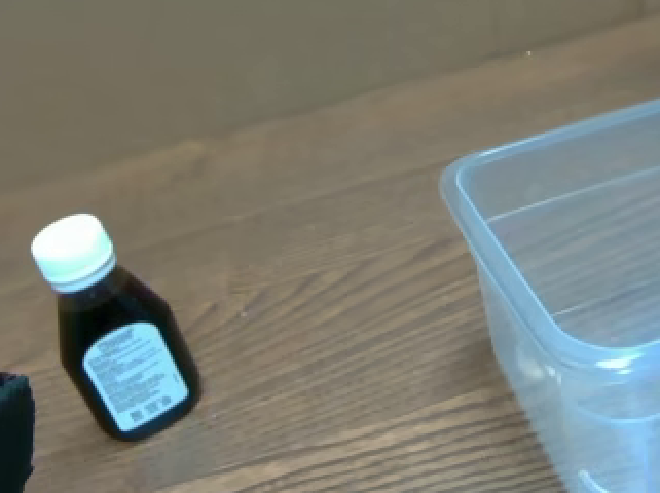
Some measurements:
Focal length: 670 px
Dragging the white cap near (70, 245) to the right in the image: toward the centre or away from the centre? Toward the centre
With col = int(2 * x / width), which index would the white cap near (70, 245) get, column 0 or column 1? Column 0
